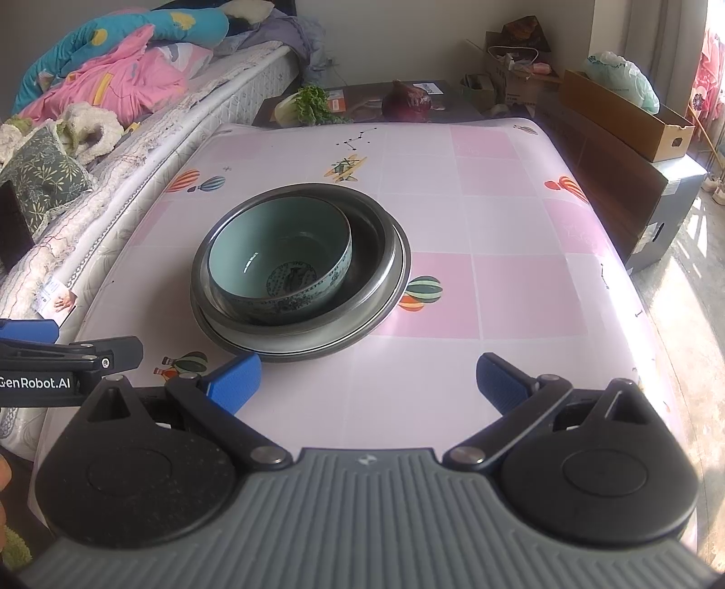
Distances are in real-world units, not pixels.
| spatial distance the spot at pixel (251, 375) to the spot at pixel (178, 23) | 123.2 cm |
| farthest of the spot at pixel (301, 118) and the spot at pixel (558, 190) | the spot at pixel (301, 118) |
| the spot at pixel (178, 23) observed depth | 74.9 cm |
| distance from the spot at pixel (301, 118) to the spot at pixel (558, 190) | 48.3 cm |
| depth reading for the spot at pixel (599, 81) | 72.2 cm |
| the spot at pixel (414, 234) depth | 35.1 cm |
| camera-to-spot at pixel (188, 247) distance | 36.5 cm |
